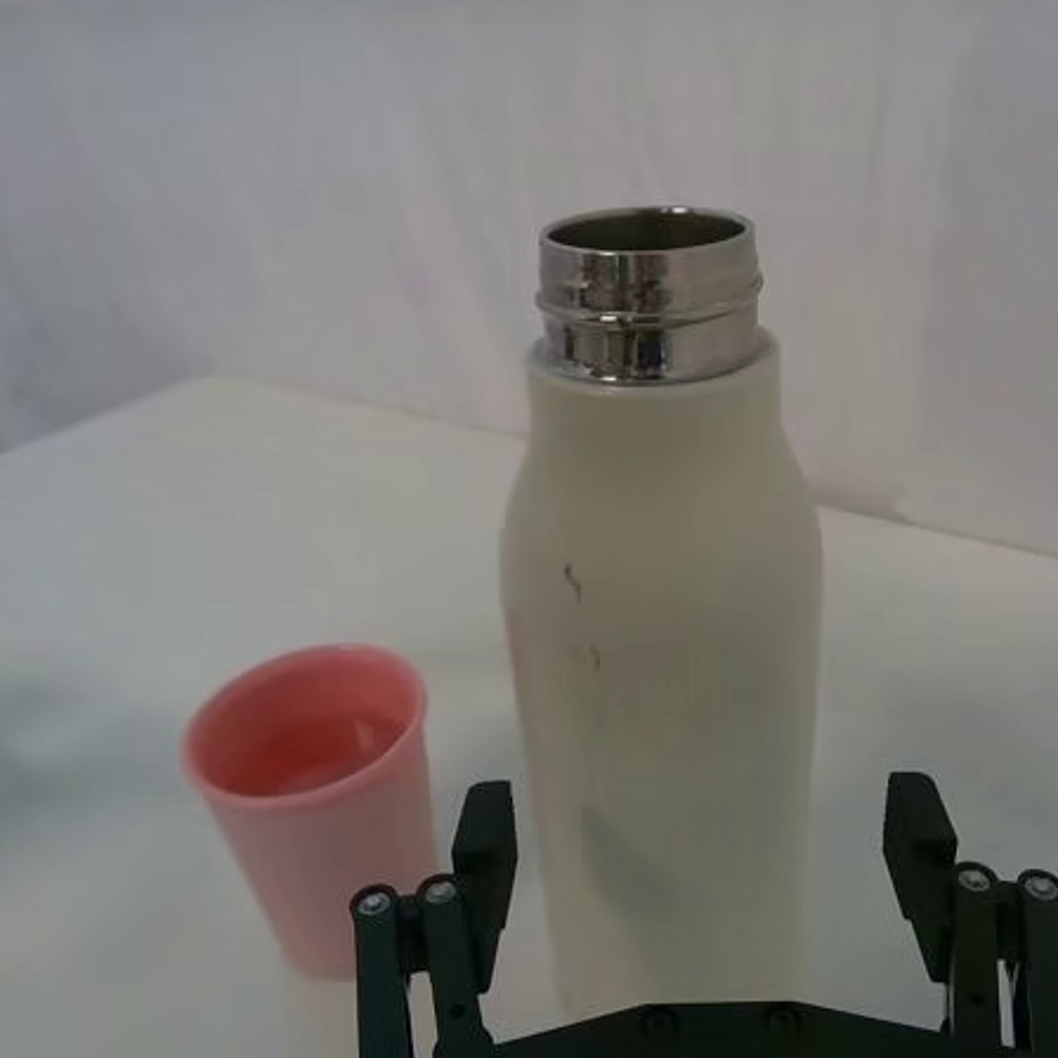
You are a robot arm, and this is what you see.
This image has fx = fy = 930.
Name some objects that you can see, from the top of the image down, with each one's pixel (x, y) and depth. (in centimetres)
- white metal bottle: [660, 567]; 16.3 cm
- pink plastic cup: [310, 766]; 29.9 cm

